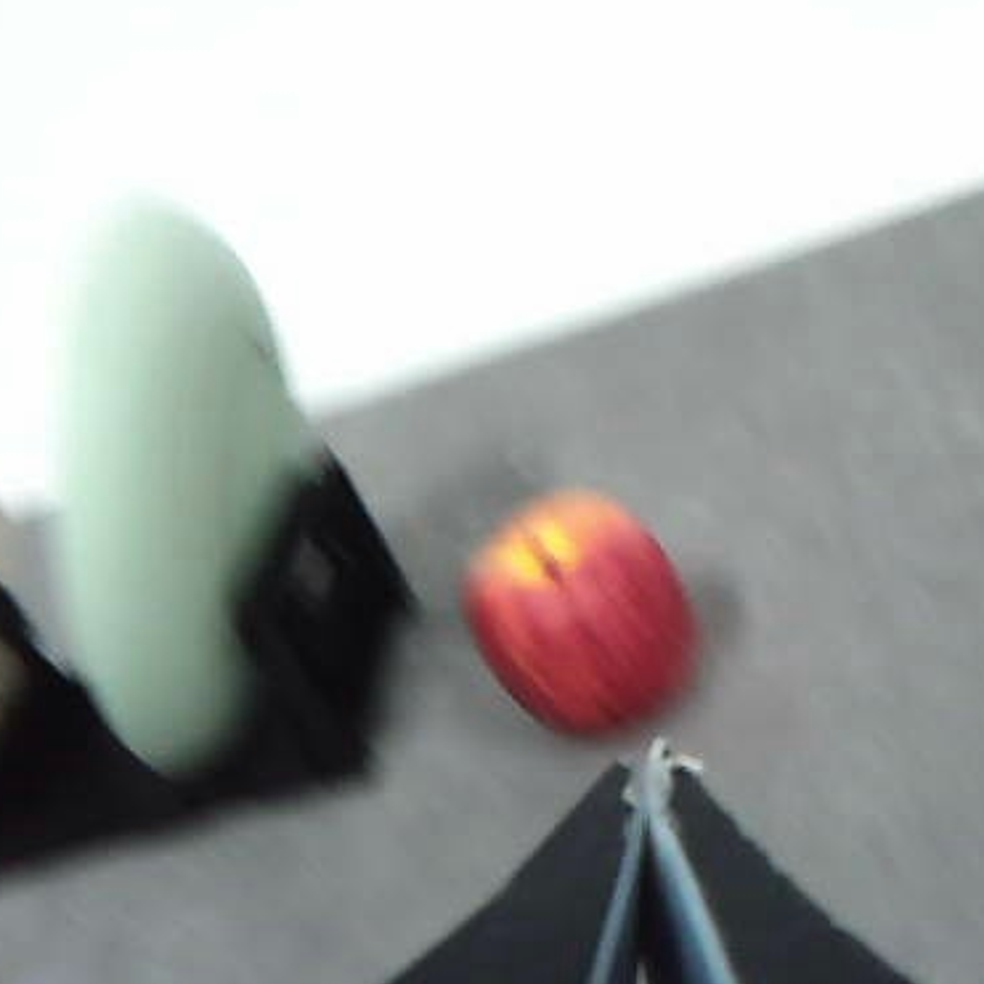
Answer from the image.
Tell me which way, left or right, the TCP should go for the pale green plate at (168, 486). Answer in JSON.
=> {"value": "left"}
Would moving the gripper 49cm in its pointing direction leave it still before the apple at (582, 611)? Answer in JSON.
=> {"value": false}
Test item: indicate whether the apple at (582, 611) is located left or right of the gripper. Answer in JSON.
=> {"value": "left"}
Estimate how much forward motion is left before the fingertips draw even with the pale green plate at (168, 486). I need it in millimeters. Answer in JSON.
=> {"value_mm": 239}
